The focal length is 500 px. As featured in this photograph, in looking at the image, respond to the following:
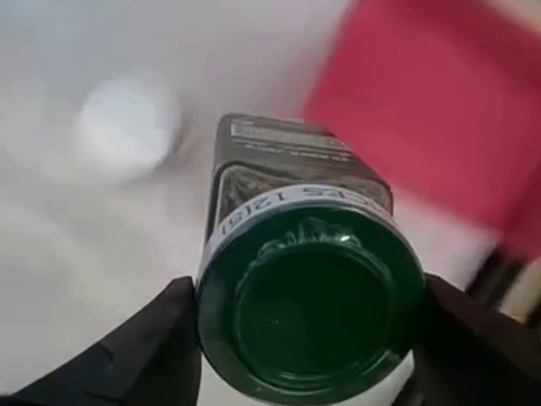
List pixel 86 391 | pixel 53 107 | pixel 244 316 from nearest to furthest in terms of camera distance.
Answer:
1. pixel 86 391
2. pixel 244 316
3. pixel 53 107

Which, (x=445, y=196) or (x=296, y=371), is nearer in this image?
(x=296, y=371)

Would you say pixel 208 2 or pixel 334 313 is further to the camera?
pixel 208 2

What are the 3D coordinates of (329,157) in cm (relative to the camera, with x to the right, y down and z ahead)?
(1.5, -1.2, 13.2)

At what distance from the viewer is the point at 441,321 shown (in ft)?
0.285

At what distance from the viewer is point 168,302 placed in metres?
0.090

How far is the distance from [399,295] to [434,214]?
295 millimetres

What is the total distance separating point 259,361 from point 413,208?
0.975 feet

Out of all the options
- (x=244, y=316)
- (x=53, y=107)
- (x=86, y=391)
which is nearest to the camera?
(x=86, y=391)

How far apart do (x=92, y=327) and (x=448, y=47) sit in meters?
0.319

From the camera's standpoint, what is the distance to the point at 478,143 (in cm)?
37.0

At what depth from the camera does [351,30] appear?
0.357 m

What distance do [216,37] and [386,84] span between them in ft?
0.410

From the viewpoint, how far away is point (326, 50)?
14.18 inches

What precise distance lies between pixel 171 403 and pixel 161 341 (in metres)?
0.010

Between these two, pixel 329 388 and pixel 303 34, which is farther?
pixel 303 34

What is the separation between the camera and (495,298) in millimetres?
373

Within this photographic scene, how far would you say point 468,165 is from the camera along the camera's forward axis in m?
0.370

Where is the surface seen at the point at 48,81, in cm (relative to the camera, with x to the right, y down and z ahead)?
(-15.2, -8.4, 34.4)

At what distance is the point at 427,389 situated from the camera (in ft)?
0.301

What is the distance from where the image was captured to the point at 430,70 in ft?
1.192

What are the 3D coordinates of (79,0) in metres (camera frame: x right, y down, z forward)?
(-0.130, -0.138, 0.342)

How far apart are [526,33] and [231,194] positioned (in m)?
0.275
